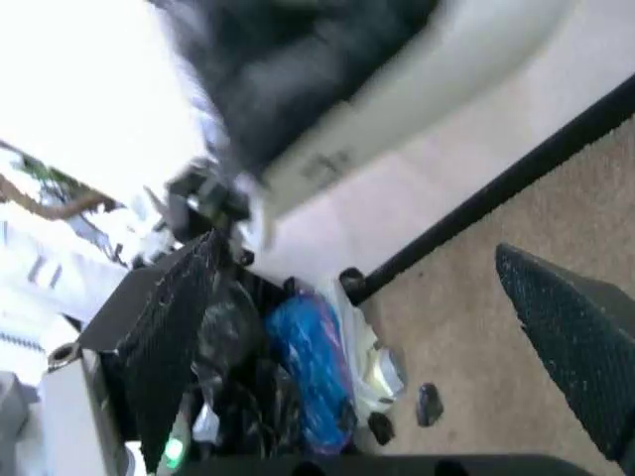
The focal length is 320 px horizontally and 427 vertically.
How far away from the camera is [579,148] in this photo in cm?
53.3

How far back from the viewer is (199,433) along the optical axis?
0.71 m

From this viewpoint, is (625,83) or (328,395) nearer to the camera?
(625,83)

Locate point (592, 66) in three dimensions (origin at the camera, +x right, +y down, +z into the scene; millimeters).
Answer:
(401, -188, 455)

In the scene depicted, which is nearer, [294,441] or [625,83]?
[625,83]

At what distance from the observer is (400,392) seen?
713 mm

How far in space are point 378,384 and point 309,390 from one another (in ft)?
0.51

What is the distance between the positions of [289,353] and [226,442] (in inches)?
7.83

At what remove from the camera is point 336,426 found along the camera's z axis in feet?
2.34

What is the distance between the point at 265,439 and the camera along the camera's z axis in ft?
2.30

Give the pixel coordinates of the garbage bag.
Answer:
(288,59)

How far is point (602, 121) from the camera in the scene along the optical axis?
0.50m

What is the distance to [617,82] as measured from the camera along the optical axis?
0.47 metres

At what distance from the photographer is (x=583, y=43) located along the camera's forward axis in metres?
0.43

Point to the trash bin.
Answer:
(397, 110)

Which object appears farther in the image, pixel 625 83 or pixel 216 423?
pixel 216 423

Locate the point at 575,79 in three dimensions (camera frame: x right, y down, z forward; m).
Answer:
(0.388, -0.180, 0.469)

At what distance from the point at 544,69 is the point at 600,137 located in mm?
150
